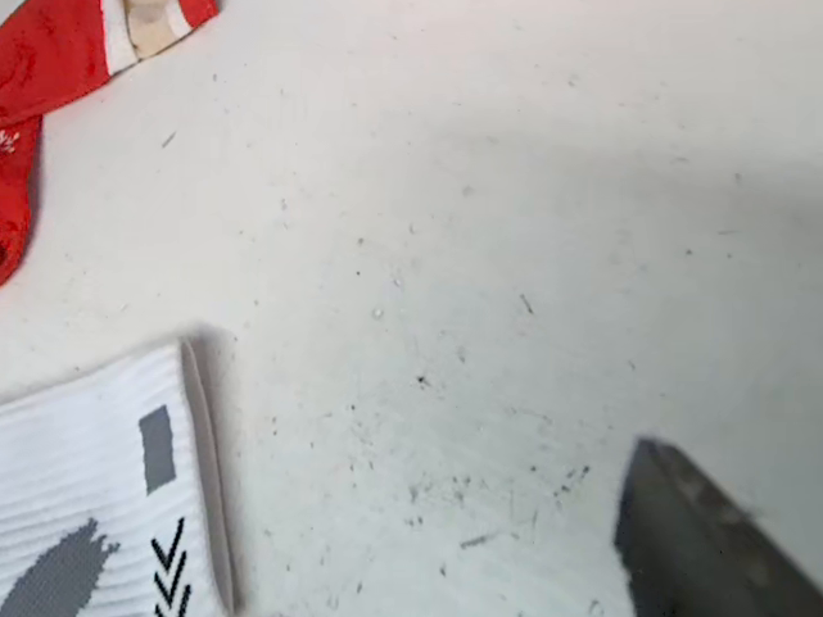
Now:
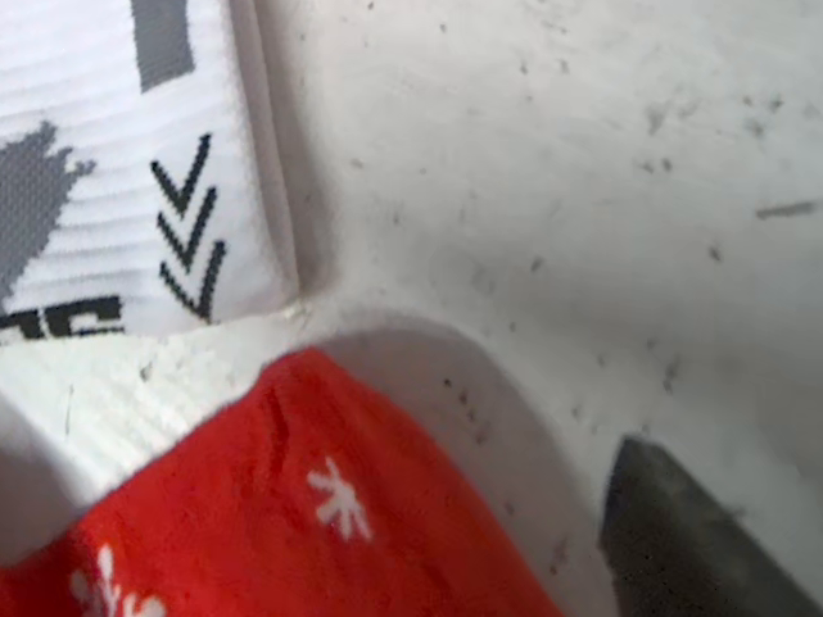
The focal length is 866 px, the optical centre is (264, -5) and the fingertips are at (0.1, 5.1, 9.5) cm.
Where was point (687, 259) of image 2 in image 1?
[430, 576]
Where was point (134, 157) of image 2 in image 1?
[141, 538]
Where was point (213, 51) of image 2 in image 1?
[186, 466]
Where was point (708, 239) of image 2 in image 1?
[439, 563]
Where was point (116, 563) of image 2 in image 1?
out of view
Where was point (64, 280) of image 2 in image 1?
out of view
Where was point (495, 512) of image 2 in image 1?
out of view
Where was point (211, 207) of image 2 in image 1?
[183, 564]
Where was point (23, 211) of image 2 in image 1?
[76, 578]
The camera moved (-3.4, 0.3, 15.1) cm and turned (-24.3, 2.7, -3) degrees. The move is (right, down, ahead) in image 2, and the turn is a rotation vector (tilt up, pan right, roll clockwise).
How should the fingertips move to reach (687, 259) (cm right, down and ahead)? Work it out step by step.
Match in image 1: (430, 576)
Lens distortion: small
With the camera's turn undone = (430, 576) rotated by (24.3, -2.7, 3) degrees = (348, 144)
Shift in x = 348 − 687 = -339 px
Pixels from centre = 348 − 264 = 84 px
Depth = (focal length × move right − pixels from centre × move ahead) / shift = (866 × (-3.4) − 84 × 15.1) / (-339) = (-2944.4 − 1268.4) / (-339) = -4212.8 / (-339) = 12.4 cm
Right of the camera ≈ 6.1 cm
Down from the camera ≈ 3.5 cm
From the fingertips = (right, down, depth) − fingertips = (6.1, 3.5, 12.4) − (0.1, 5.1, 9.5) = (6.0, -1.6, 2.9) cm
Between the fingers? no
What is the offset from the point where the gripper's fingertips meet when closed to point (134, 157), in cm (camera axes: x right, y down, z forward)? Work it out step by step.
Match in image 1: (141, 538)
Lens distortion: small, but non-square pixels can throw off triangulation
Estimated depth ≈ 15.6 cm
Right of the camera ≈ -2.4 cm
Down from the camera ≈ 2.7 cm
From the fingertips = (right, down, depth) − fingertips = (-2.4, 2.7, 15.6) − (0.1, 5.1, 9.5) = (-2.5, -2.4, 6.1) cm
Between the fingers? no
